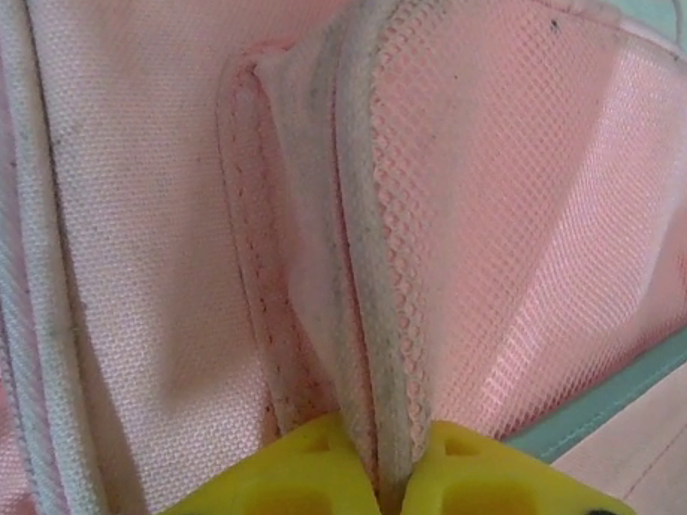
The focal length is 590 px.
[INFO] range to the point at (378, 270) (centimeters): 7.8
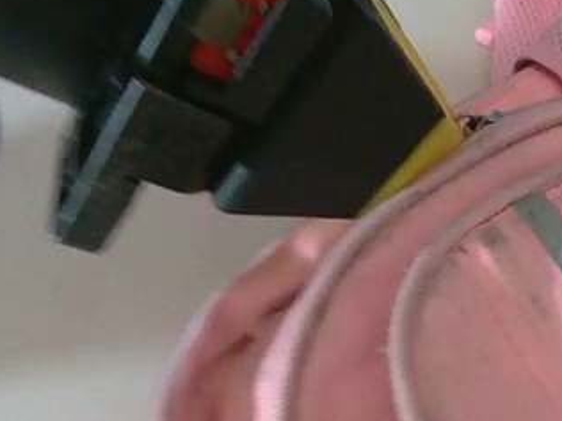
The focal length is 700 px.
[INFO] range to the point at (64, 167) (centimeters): 14.7
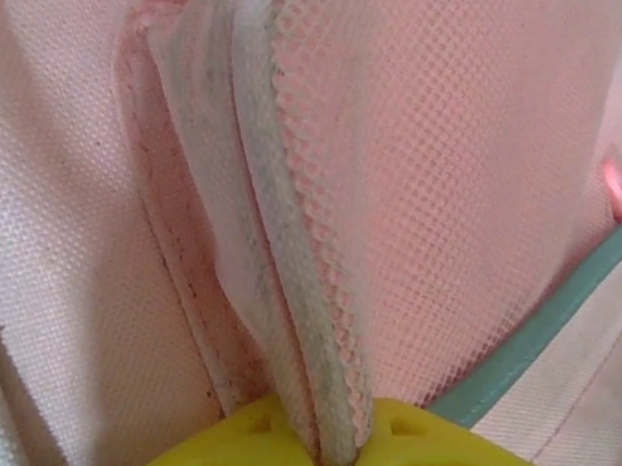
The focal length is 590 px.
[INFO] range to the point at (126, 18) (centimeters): 10.0
